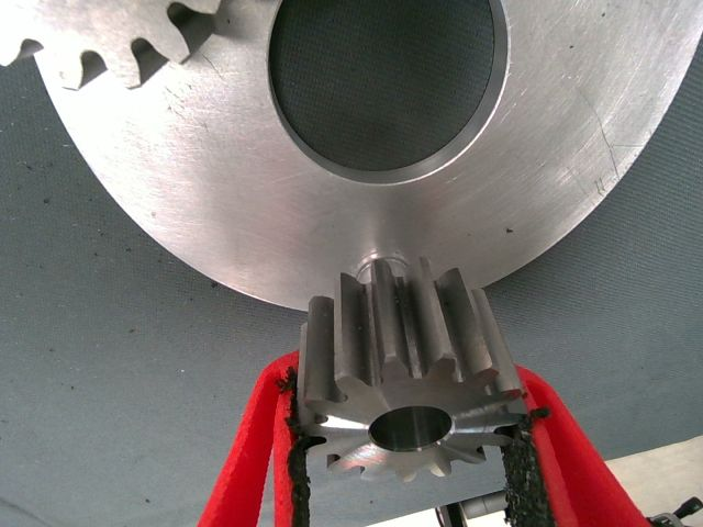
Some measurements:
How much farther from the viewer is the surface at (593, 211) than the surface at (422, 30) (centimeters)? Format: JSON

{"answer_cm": 3.4}

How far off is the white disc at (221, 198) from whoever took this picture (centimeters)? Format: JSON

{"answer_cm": 10.0}

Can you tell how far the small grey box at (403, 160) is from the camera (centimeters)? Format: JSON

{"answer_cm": null}

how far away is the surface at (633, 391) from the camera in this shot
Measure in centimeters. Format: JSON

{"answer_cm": 18.6}

